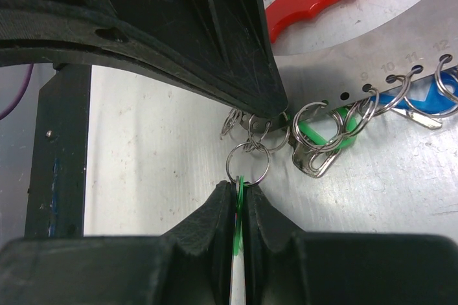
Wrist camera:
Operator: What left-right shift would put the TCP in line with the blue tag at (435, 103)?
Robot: I'd say 3.3 inches to the right.
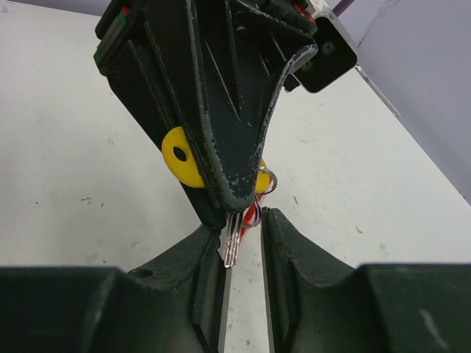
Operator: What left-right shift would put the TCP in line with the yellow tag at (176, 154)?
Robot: I'd say 0.9 inches to the left.
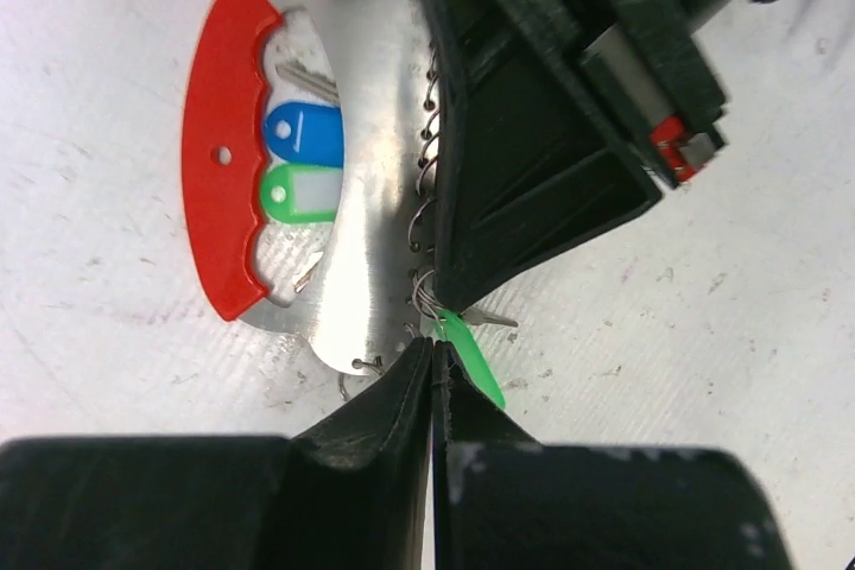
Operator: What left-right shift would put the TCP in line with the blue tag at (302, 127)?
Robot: I'd say 1.9 inches to the left.
